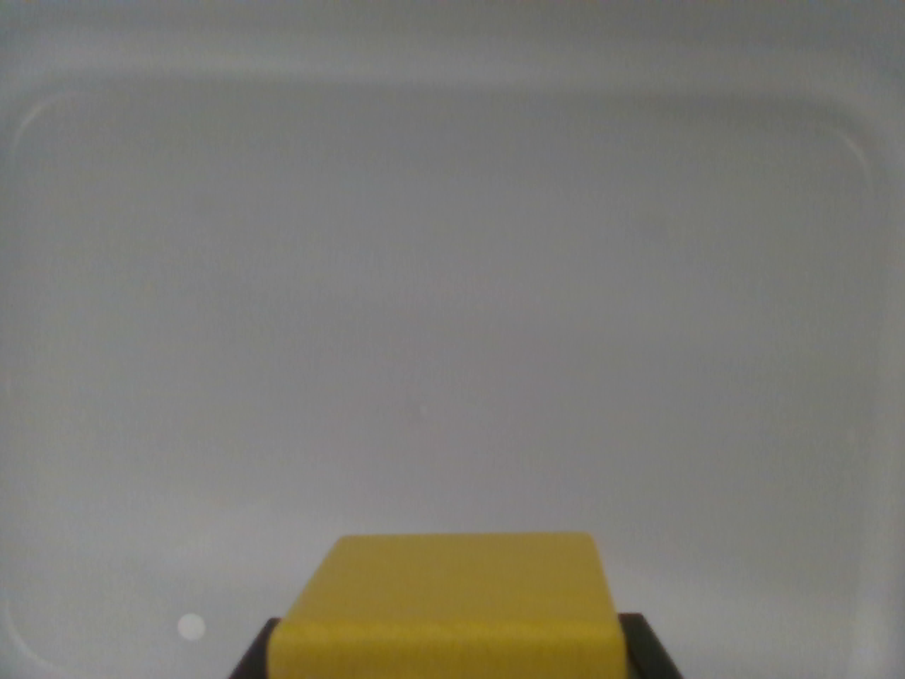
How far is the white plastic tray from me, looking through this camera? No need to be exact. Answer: ~48 cm.
